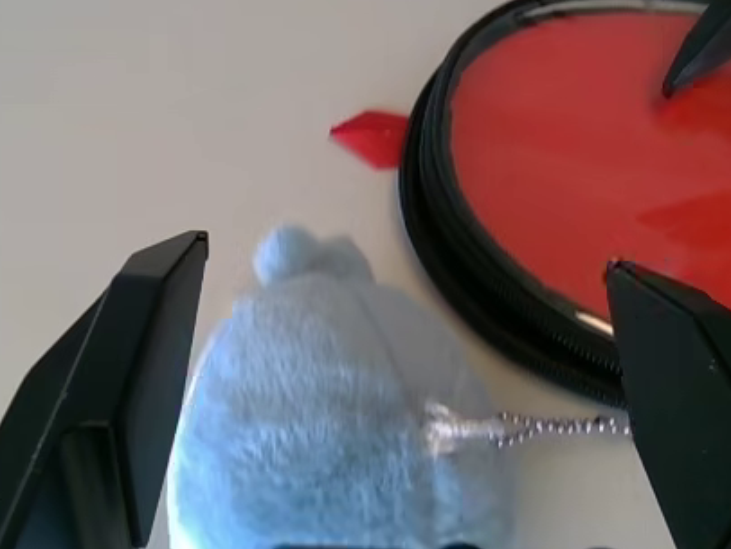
Which lies at the greater depth: the spot at (x=528, y=506) or the spot at (x=656, y=103)? Answer: spot at (x=656, y=103)
Is distance camera to the spot at (x=433, y=276) smaller than 20 centimetres? Reply YES or NO. Answer: NO.
Between the spot at (x=429, y=278) and the spot at (x=629, y=54), which is further from where the shot was taken? Answer: spot at (x=629, y=54)
How far is the spot at (x=564, y=0) from me, looking through this camera in centimeters? Answer: 29.0
How far off is the spot at (x=533, y=521) from whoever took this picture in centimeters? Answer: 21.0
How distant is the spot at (x=433, y=276) from the spot at (x=528, y=506) in centimeters? Answer: 7.8
